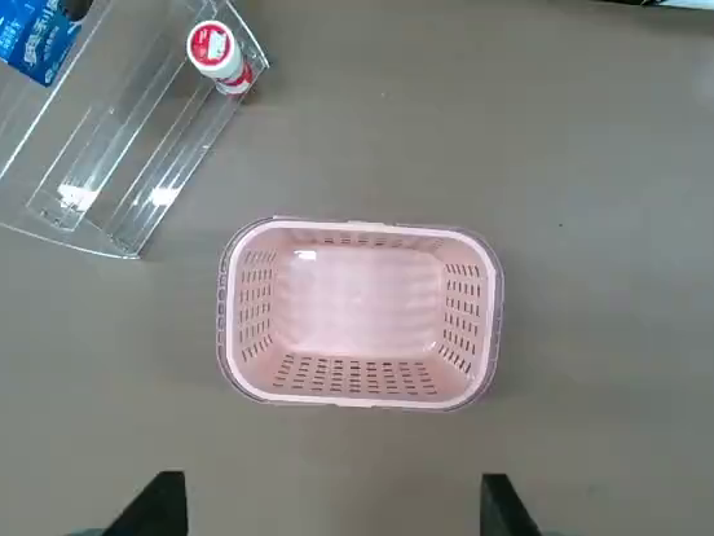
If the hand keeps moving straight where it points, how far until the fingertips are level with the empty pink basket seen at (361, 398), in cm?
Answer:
39.0 cm ahead.
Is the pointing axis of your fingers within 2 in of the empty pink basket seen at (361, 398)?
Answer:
no
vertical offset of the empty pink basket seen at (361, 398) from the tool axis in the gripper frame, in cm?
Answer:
You'd move 8.8 cm down.
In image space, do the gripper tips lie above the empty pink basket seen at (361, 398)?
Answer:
No.
